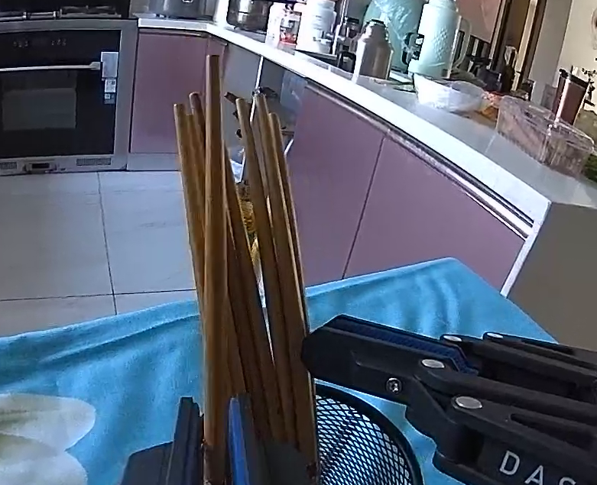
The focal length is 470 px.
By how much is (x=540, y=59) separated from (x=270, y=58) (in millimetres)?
3771

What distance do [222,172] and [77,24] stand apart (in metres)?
2.153

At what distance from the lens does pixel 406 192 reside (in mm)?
917

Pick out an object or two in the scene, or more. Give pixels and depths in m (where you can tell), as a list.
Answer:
- tall chopstick [213, 226]: 0.157 m
- black oven [43, 100]: 1.933 m
- black mesh holder [368, 470]

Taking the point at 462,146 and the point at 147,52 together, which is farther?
the point at 147,52

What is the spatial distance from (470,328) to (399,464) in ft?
0.941

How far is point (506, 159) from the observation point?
29.42 inches

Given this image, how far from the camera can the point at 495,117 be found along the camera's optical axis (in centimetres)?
106.1

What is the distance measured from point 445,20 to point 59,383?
4.810 ft

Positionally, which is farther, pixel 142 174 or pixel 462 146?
pixel 142 174

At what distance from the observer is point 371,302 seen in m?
0.423

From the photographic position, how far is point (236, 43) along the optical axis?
1722 mm

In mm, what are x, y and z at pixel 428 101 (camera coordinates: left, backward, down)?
(-307, -1030, -325)

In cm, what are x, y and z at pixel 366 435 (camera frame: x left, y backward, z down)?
(-3.0, -18.2, 7.8)

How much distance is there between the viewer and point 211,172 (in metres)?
0.157

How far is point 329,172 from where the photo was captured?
1209 millimetres

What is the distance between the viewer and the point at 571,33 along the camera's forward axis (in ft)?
12.641

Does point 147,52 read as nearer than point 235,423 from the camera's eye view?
No
